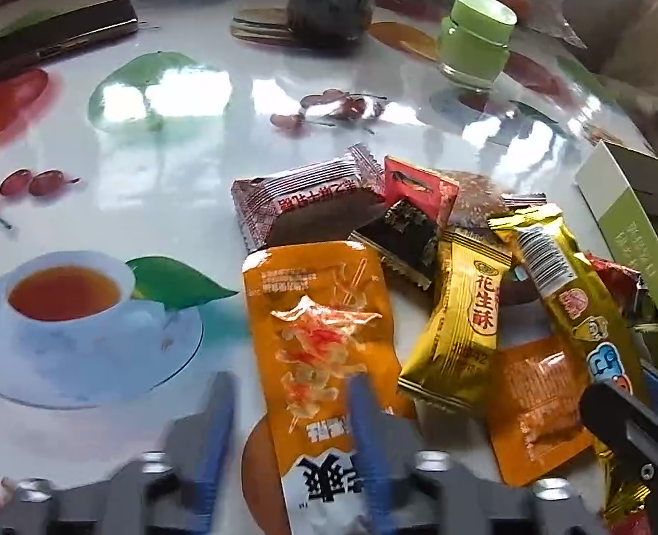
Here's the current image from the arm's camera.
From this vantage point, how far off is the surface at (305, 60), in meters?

around 0.252 m

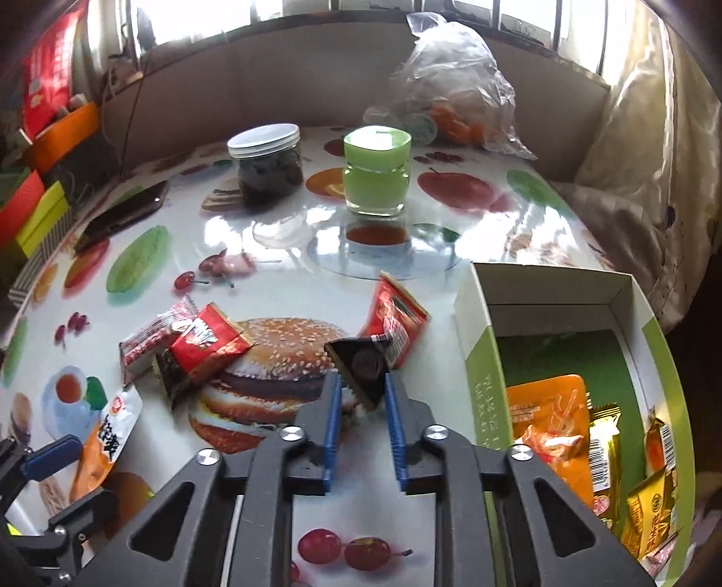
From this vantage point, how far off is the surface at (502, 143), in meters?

around 0.271 m

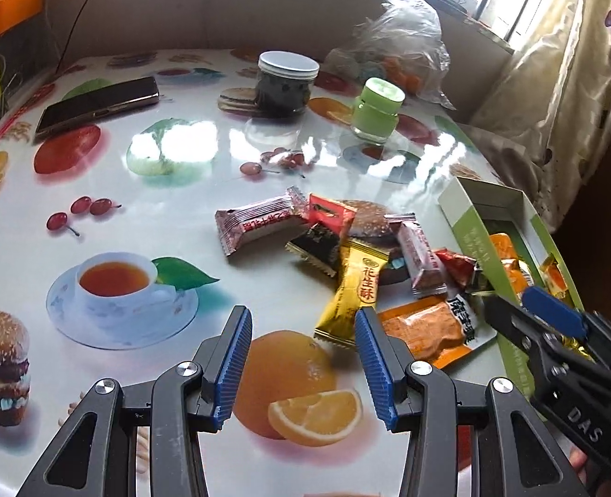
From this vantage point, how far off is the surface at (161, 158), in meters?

around 0.220 m

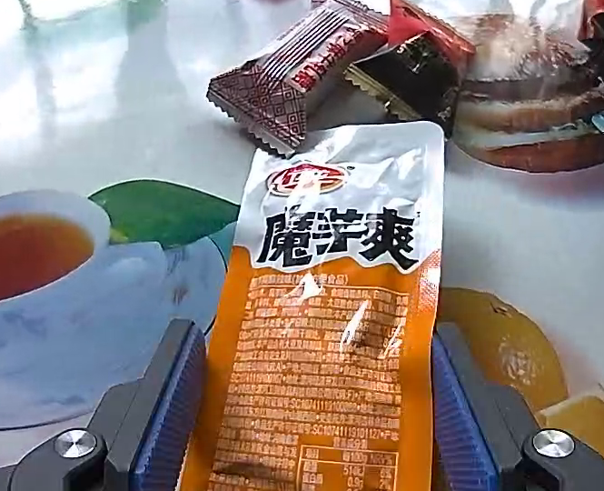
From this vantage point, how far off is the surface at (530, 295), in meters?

around 0.146 m

